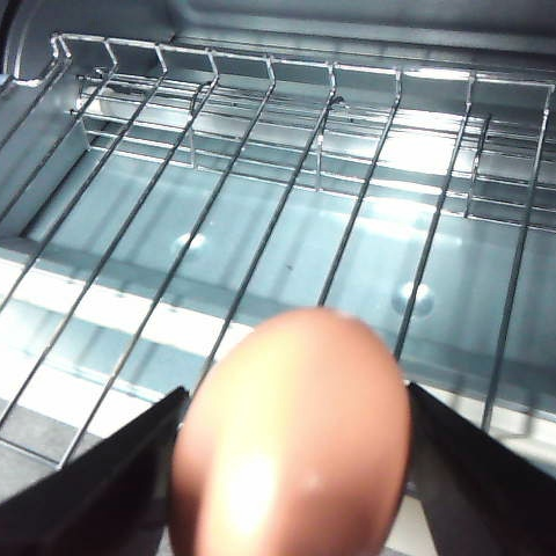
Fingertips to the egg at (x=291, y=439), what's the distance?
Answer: 0.03 meters
